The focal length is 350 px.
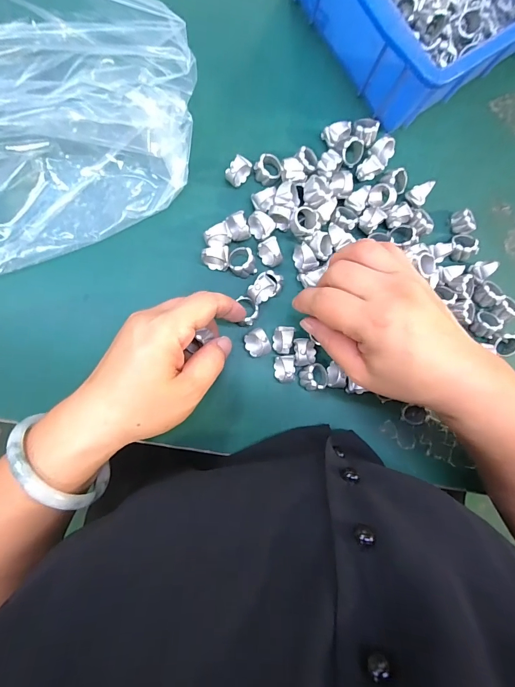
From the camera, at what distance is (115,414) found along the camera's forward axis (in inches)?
7.98

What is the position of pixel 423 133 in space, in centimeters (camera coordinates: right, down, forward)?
(14.9, -18.8, 31.6)

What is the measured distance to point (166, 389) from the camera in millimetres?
210

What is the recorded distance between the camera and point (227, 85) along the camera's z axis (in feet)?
0.98

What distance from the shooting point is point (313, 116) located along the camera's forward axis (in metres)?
0.30

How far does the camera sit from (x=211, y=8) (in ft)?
1.00

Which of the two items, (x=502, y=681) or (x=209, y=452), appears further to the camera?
(x=209, y=452)

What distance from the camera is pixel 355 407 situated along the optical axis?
29.5 cm

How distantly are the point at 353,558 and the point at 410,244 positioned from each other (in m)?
0.24

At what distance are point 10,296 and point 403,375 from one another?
11.17 inches

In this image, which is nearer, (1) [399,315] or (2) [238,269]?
(1) [399,315]

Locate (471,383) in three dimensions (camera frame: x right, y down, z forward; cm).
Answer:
(12.7, 2.4, 20.9)

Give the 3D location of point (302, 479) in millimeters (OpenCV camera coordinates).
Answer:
(26, 79, 205)

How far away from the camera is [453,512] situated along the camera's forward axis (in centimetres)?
20.3

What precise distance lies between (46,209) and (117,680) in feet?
0.95

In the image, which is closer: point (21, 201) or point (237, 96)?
point (21, 201)

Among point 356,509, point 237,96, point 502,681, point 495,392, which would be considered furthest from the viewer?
point 237,96

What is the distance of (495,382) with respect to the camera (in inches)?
8.42

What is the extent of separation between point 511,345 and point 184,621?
321 mm

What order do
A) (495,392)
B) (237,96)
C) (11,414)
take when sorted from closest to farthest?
(495,392), (11,414), (237,96)

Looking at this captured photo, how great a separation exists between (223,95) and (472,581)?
1.210ft

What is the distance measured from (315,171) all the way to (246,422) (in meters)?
0.21

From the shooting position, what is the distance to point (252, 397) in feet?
0.93
